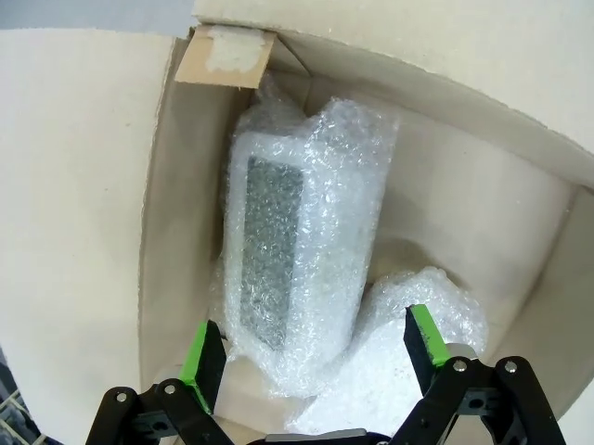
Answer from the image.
What is the depth value of the point at [489, 398]?
The camera is 3.2 inches from the point at [489, 398].

What is the depth value of the point at [537, 64]?
The camera is 3.4 inches from the point at [537, 64].

What is the depth value of the point at [92, 214]?
The camera is 5.4 inches from the point at [92, 214].

What is the depth value of the point at [526, 147]?
The camera is 5.8 inches from the point at [526, 147].

What is the depth value of the point at [48, 164]?
The camera is 5.0 inches from the point at [48, 164].

What is the depth value of the point at [301, 247]?
The camera is 6.2 inches from the point at [301, 247].

How much is the distance from the point at [48, 164] to the point at [489, 398]?
7.9 inches

Find the real distance, not the image one, between the point at [198, 277] and the point at [301, 247].
Estimated: 4.1 inches.

